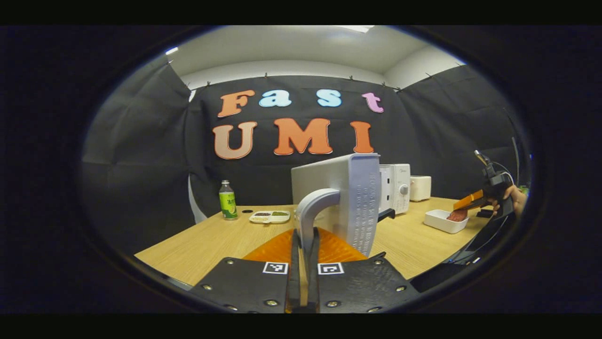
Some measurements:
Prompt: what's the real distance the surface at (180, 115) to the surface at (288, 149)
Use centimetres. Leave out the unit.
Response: 100.1

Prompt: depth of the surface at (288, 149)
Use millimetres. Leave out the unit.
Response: 955

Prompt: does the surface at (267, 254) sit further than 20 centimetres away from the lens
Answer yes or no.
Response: no

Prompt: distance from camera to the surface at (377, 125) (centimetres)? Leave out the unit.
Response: 99.4

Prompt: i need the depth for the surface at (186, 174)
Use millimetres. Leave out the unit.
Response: 879

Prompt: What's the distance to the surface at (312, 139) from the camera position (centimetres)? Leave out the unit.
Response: 96.4

